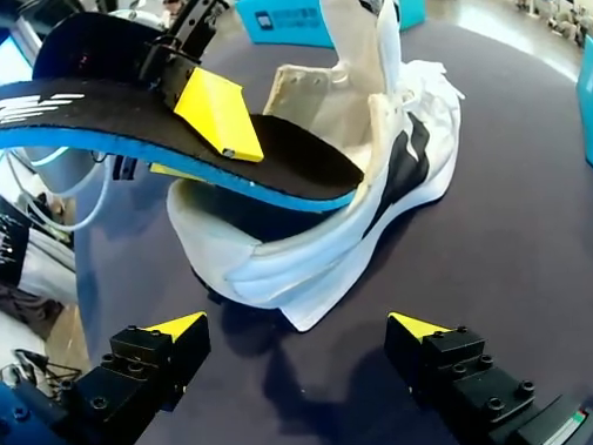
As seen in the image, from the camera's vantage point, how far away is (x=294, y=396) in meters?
0.15

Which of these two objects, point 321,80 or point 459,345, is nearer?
point 459,345

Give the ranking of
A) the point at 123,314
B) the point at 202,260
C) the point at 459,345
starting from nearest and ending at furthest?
1. the point at 459,345
2. the point at 202,260
3. the point at 123,314

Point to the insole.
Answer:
[116, 122]

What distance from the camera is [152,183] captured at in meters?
0.33

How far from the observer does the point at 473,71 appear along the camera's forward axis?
26.1 cm

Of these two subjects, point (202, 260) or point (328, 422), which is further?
point (328, 422)

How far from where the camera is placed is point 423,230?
18.0 cm

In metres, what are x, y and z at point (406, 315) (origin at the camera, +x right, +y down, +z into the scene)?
(0.078, 0.066, 0.154)

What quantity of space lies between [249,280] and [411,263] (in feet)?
0.41

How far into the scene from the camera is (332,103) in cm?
15.6

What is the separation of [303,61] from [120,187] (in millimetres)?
412

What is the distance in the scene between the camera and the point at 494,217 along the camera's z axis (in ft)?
0.53

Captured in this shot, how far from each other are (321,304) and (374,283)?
4.4cm

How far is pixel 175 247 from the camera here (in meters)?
0.25

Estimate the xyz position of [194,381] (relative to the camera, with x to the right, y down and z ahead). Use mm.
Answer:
(-90, 139, 171)

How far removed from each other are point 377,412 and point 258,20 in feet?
2.34

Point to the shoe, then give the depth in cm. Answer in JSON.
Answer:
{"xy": [376, 162], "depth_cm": 10.7}

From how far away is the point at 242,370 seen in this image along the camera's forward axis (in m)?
0.17
